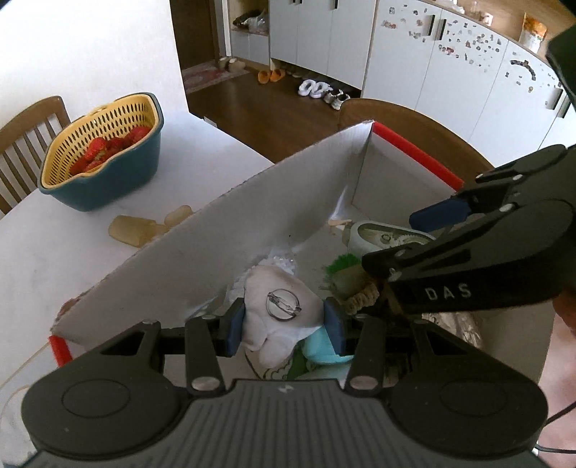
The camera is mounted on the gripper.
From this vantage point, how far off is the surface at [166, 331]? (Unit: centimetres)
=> 9.2 cm
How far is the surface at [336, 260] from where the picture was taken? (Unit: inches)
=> 9.9 in
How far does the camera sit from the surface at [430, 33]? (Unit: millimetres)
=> 1032 mm
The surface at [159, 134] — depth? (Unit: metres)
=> 0.267 m
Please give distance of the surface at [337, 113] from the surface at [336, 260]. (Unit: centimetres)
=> 185.7 cm
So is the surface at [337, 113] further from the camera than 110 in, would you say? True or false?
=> False
